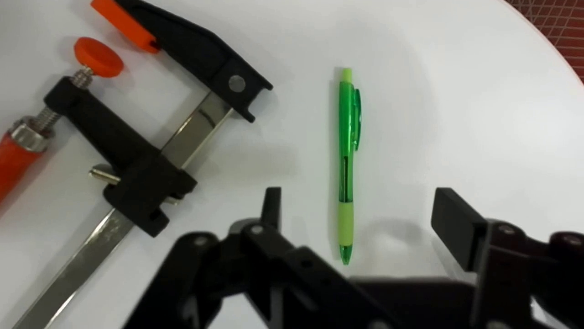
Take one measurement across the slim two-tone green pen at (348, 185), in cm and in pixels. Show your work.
Actual span: about 13.4 cm
Edges: (348, 263), (350, 69)
Span in the image = sqrt((350 - 348)^2 + (263 - 69)^2) = 194 px
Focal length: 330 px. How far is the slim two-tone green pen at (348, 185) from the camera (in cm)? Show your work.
Depth = focal length * actual span / span in the image = 330 * 13.4 / 194 = 22.8 cm
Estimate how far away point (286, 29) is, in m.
0.206
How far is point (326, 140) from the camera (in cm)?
22.4
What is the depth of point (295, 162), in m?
0.225
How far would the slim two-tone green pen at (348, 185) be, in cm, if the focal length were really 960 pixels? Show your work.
Depth = focal length * actual span / span in the image = 960 * 13.4 / 194 = 66.3 cm
